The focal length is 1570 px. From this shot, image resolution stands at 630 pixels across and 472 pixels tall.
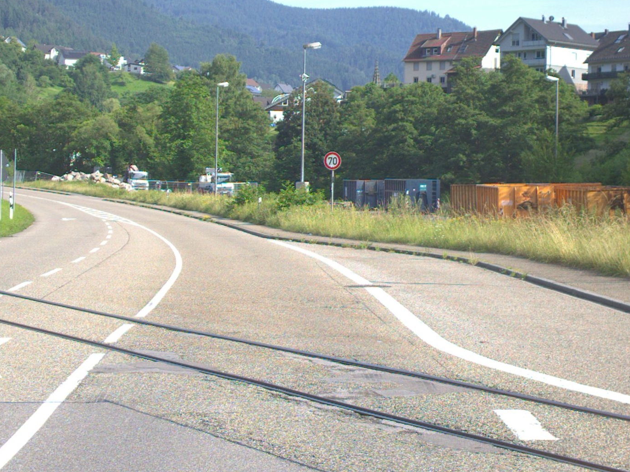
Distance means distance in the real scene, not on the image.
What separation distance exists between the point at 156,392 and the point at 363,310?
8.69 metres

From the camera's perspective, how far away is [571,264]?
30.6 m

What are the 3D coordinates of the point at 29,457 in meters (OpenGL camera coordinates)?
(-1.59, -1.23, -8.72)

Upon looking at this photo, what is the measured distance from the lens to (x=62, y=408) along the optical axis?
10.7 metres

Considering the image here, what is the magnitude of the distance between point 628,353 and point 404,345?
2135mm

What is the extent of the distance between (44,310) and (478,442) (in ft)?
36.6

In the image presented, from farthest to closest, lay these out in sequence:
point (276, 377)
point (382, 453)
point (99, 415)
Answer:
point (276, 377) > point (99, 415) > point (382, 453)

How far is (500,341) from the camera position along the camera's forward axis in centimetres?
1584

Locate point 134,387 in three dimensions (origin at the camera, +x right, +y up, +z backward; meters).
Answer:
(-1.37, -1.14, -11.85)

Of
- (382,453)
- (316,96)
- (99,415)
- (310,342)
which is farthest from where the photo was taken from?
(316,96)

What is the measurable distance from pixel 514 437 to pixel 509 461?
43.5 inches

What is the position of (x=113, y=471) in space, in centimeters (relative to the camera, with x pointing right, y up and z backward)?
(-106, -123, -821)

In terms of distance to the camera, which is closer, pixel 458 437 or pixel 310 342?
pixel 458 437

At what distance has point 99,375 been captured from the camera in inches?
500

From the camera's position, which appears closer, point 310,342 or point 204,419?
point 204,419

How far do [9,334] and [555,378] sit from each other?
20.2 feet

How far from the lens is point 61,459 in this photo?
8.59 metres

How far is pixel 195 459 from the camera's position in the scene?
8721 millimetres

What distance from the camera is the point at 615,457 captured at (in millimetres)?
9087

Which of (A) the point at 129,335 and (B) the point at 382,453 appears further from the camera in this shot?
(A) the point at 129,335

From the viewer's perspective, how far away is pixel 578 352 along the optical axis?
48.6ft

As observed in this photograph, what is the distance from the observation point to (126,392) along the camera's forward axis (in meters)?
11.5

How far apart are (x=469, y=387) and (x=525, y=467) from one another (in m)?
3.50
